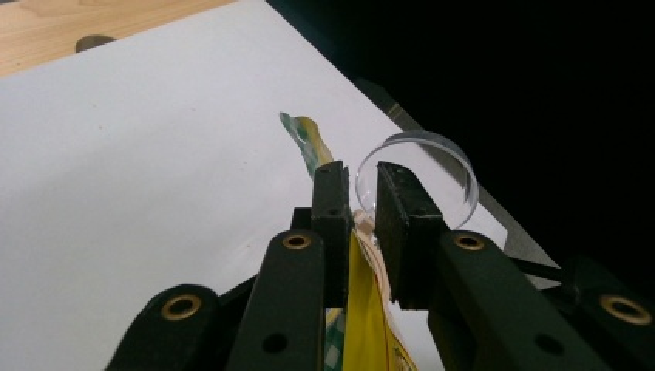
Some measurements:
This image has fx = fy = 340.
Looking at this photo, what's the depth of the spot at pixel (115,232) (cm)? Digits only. 26.0
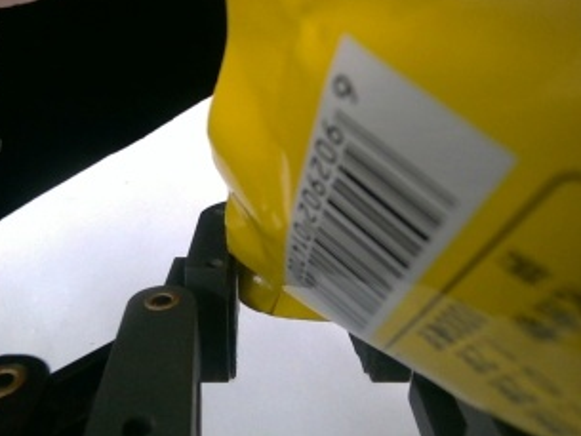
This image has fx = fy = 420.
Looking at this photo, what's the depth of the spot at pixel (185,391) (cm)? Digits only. 5.4
